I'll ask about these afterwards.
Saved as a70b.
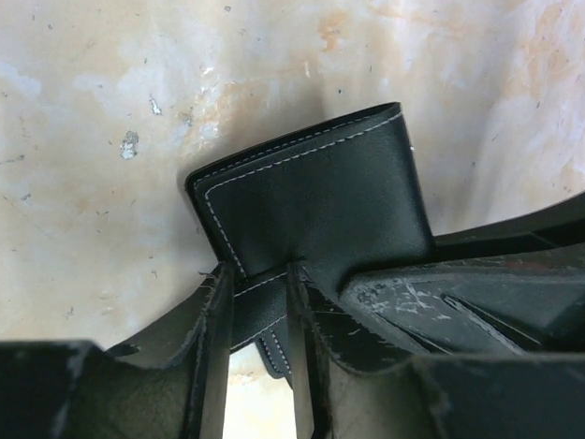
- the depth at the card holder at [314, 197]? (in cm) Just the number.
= 13.7
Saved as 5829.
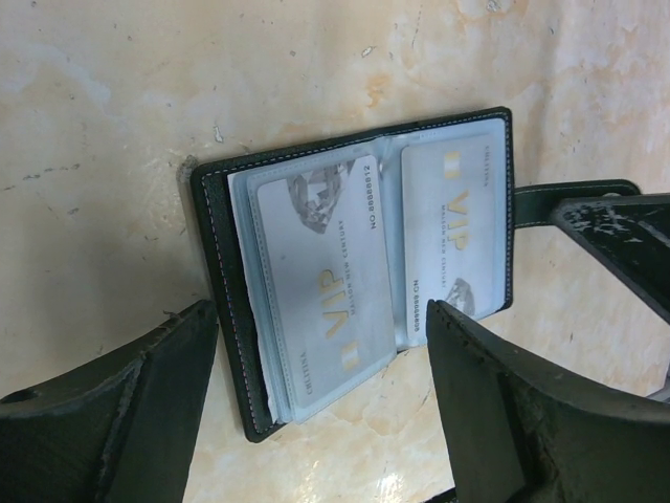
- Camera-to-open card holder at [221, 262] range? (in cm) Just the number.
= 14.2
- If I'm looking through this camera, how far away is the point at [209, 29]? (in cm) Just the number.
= 13.6
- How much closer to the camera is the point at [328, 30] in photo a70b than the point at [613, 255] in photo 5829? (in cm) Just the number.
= 6.0
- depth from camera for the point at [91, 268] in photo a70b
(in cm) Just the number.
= 13.3
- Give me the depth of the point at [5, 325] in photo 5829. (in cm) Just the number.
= 11.6
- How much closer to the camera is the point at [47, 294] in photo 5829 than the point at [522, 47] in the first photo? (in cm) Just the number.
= 8.3
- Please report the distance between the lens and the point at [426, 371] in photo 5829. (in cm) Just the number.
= 23.8
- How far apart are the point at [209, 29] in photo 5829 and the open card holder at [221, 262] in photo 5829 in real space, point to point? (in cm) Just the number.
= 7.1
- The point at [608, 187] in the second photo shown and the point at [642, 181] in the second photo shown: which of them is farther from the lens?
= point at [642, 181] in the second photo shown
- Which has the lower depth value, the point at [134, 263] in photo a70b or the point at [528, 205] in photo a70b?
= point at [134, 263] in photo a70b
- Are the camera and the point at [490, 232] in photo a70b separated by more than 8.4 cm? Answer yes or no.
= Yes
